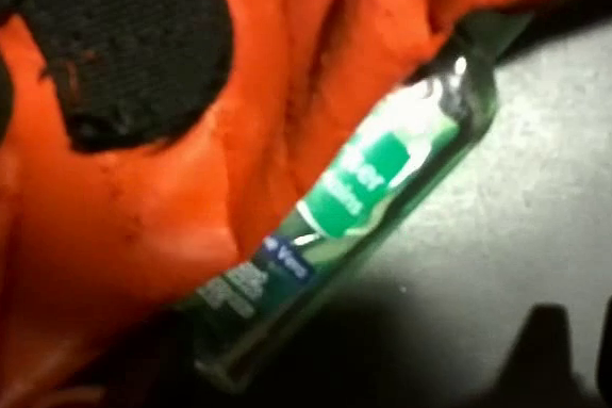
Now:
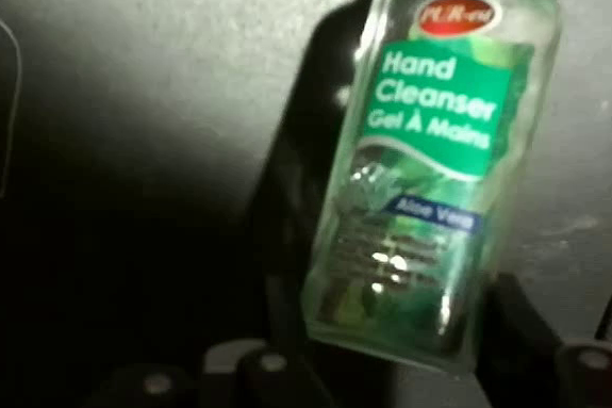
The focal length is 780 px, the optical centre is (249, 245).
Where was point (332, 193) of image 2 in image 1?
moved
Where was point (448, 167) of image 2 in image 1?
moved
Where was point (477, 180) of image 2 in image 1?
moved
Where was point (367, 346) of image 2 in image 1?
moved
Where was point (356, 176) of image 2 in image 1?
moved
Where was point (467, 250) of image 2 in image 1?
moved
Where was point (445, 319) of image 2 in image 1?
moved
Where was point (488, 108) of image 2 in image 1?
moved
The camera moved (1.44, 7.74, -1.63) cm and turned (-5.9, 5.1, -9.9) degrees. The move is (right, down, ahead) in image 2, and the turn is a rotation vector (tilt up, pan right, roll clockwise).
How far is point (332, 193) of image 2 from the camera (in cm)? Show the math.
Same point in image 1: it moved, so can't triangulate
Estimated depth ≈ 15.9 cm
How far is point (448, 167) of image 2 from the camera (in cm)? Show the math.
Same point in image 1: it moved, so can't triangulate
Estimated depth ≈ 14.7 cm
